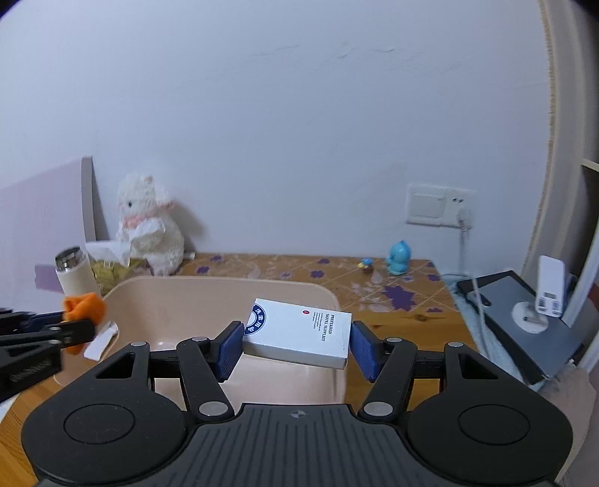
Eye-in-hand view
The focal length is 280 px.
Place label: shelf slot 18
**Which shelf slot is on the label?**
The label says shelf slot 18.

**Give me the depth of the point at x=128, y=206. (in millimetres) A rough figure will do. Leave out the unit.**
498

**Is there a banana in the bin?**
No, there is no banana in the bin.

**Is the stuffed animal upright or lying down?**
upright

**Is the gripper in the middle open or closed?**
closed on a small box

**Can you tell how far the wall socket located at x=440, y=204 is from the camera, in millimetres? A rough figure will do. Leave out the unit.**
551

